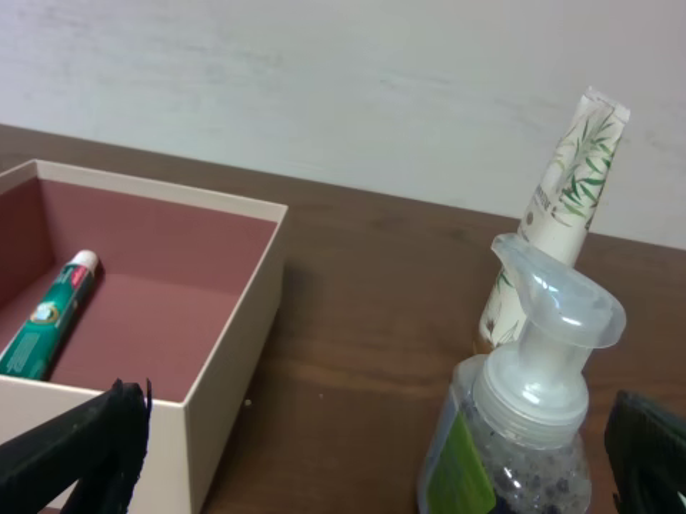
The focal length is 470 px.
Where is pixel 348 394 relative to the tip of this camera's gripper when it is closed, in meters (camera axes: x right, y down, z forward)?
(-0.003, 0.059, 0.222)

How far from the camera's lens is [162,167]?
0.59 meters

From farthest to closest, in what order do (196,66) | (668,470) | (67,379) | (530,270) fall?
(196,66), (67,379), (530,270), (668,470)

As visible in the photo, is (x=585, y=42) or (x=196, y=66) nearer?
(x=585, y=42)

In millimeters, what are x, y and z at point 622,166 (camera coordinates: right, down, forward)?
(352, -114, 557)

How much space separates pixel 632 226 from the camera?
594 millimetres

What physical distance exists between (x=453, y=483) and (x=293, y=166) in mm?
488

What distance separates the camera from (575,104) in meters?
0.53

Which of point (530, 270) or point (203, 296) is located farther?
point (203, 296)

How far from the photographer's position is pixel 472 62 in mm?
520

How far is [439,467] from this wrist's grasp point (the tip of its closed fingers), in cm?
13.0

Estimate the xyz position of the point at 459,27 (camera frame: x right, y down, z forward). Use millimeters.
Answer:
(130, -255, 504)

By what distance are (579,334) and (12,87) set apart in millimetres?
715

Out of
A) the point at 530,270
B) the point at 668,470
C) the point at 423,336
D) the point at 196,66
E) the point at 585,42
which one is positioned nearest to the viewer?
the point at 668,470

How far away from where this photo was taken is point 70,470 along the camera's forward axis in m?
0.08

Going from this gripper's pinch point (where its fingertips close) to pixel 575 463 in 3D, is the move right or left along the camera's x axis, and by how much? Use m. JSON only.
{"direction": "right", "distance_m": 0.076}

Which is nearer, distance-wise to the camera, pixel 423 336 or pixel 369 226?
pixel 423 336

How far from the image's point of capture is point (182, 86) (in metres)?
0.58

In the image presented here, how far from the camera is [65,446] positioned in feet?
0.24

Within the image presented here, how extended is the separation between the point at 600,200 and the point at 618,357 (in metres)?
0.28

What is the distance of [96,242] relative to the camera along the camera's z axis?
0.38 meters

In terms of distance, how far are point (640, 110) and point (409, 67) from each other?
28.0cm

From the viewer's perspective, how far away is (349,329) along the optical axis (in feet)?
1.23

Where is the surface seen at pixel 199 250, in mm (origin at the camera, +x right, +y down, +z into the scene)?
(-112, -5, 372)

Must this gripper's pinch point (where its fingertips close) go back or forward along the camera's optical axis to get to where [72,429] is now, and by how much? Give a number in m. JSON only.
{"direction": "back", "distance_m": 0.019}

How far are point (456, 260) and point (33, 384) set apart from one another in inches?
15.38

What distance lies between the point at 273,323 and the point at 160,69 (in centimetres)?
38.1
